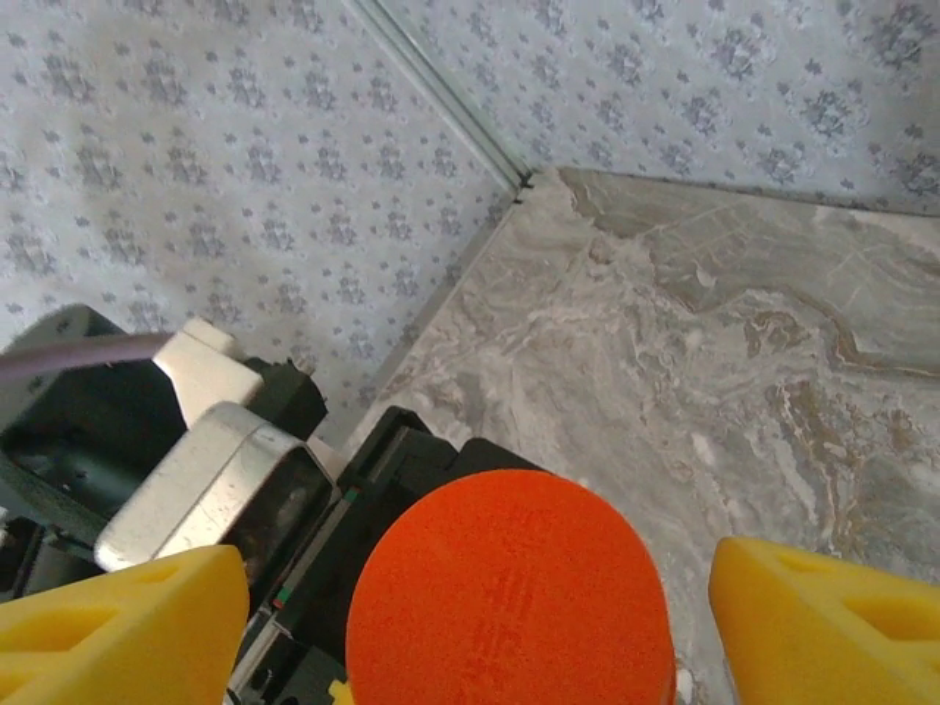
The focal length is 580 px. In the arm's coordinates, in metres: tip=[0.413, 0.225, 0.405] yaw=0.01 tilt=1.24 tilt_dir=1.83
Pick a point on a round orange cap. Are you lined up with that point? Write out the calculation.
Round orange cap: pixel (507, 580)
Where the gripper would land if lowered straight down: (478, 570)
Gap right in the picture ≈ 0.005 m
Gap up in the picture ≈ -0.002 m
Picture right, in the arm's axes = (cos(yaw), sin(yaw)) = (cos(0.01), sin(0.01)) = (1.000, 0.010)
Picture up, in the arm's axes = (-sin(yaw), cos(yaw)) = (-0.010, 1.000)
Move = gap right · picture right + gap up · picture up = 0.005 · (1.000, 0.010) + (-0.002) · (-0.010, 1.000) = (0.005, -0.002) m
Target = tip + move = (0.413, 0.225) + (0.005, -0.002) = (0.418, 0.223) m
Distance to move = √(0.005² + (-0.002)²) = 0.005 m
Lined up (within 0.02 m)? 0.005 < 0.02, so yes
